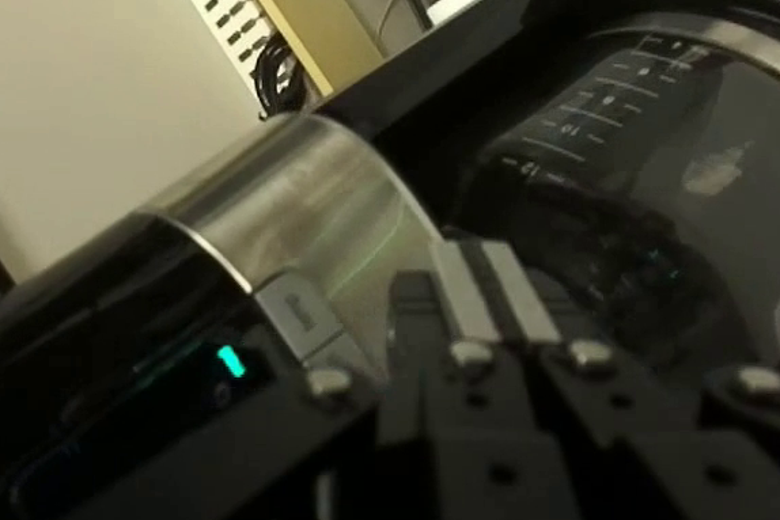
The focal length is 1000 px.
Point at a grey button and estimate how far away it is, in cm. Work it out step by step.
Location: (291, 300)
Edges: (275, 279), (322, 345)
Size in the image = √((322 - 275)² + (345 - 279)²) = 81 px
Real size ≈ 1.6 cm
Depth = focal length · real size / size in the image = 1000 · 1.6 / 81 = 19.8 cm
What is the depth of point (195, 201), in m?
0.21
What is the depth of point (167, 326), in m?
0.19
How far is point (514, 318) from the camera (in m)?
0.14
